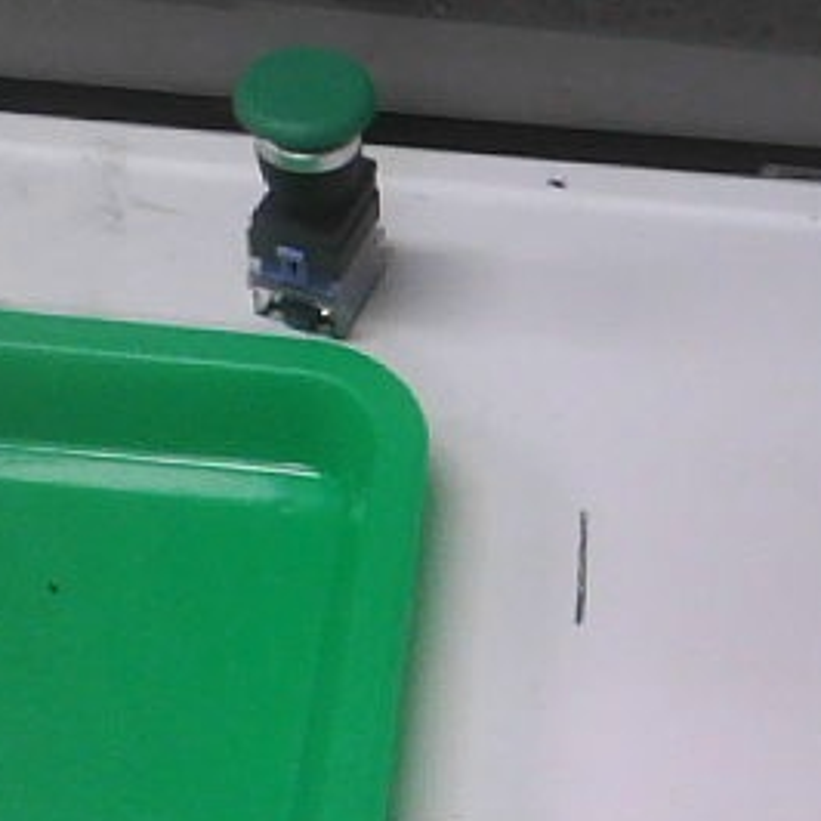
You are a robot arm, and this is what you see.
From the viewpoint of this photo, the green button near (307,100) is 15.8 inches away.
In reality, the green button near (307,100) is 1.4 inches wide.
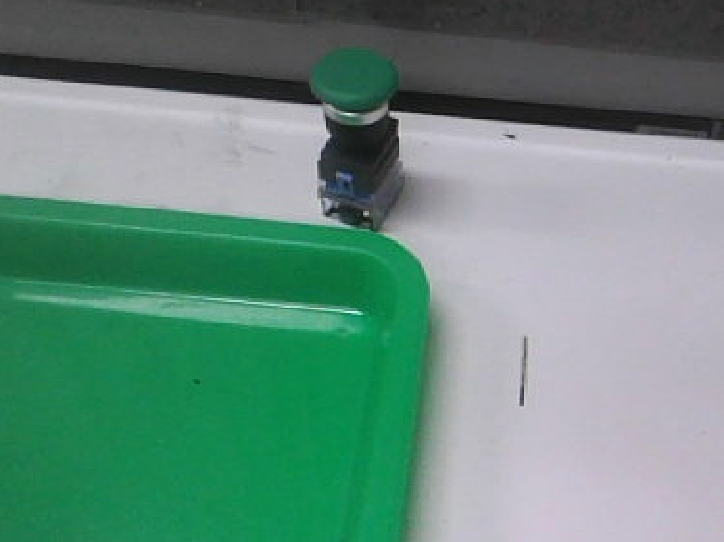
From the viewpoint of this photo, the green tray near (137,404) is 15.2 inches away.
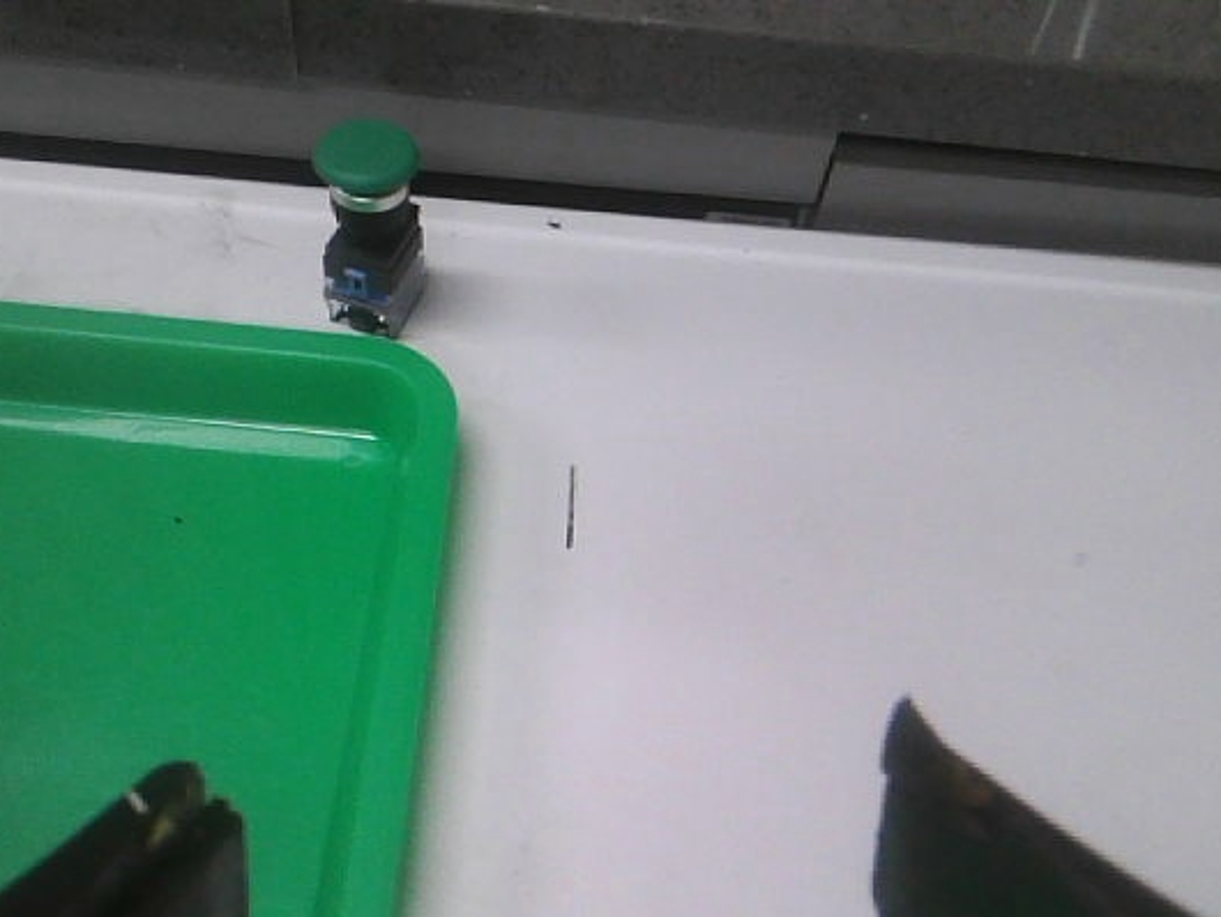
From the viewpoint of this photo, the green button near (365,155) is 15.9 inches away.
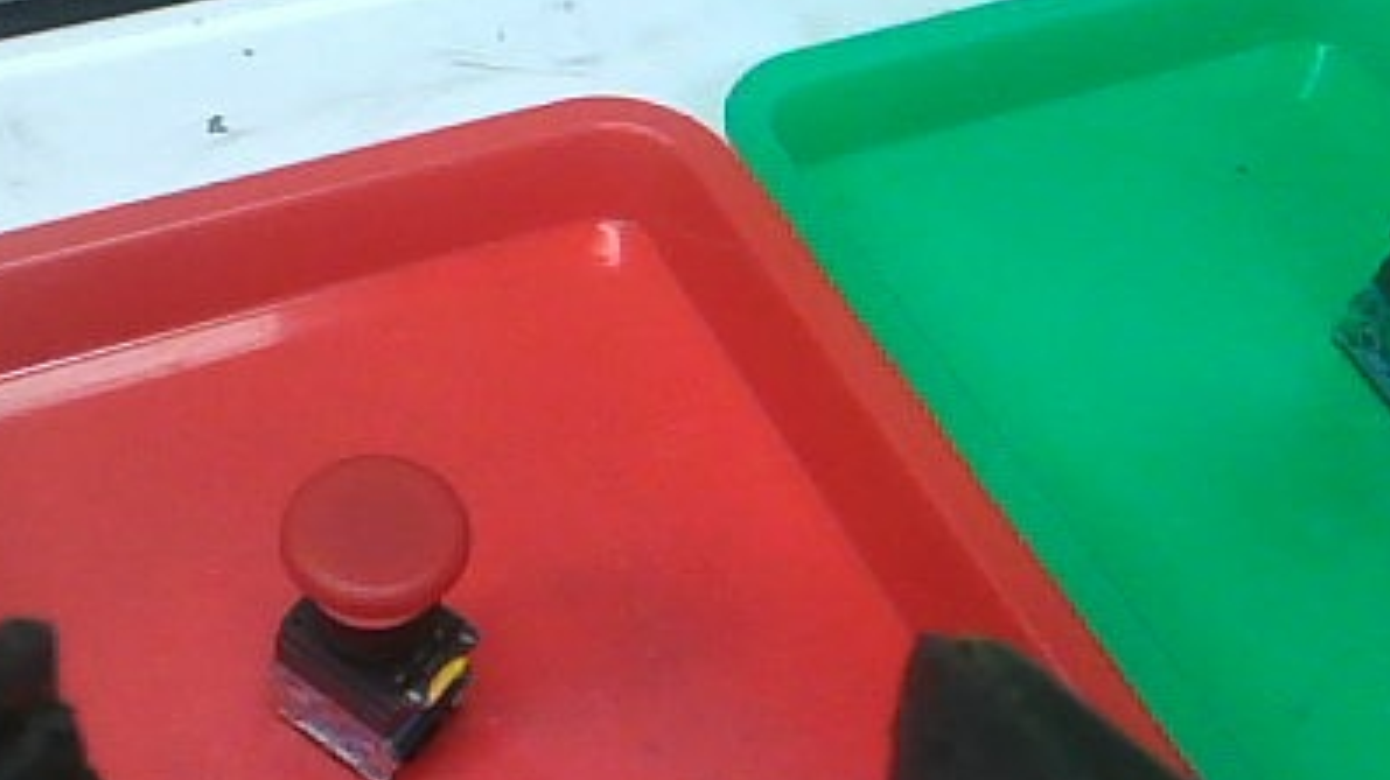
From the viewpoint of this photo, the round red cap near (379,522) is 13.5 inches away.
